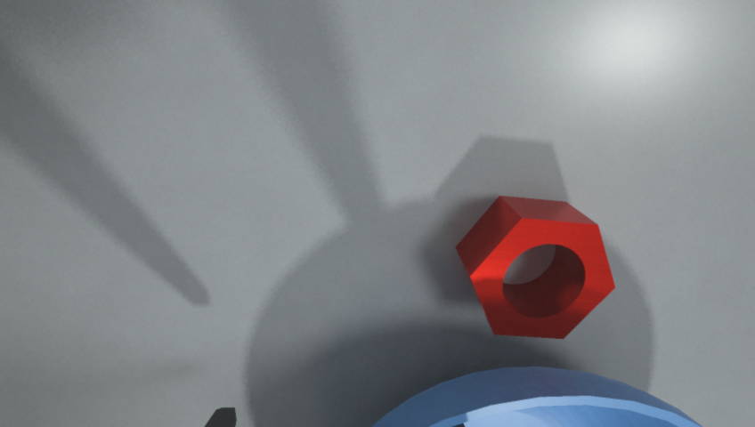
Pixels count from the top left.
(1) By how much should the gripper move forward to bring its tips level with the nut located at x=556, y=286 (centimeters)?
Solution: approximately 2.0 centimeters
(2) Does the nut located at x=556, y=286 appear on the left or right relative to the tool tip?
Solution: right
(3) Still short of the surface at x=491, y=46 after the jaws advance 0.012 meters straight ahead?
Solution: yes
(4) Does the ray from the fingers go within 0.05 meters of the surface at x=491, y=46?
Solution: no
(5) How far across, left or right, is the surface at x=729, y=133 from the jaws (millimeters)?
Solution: right by 123 millimeters
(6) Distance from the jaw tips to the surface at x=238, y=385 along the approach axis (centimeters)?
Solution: approximately 2.7 centimeters
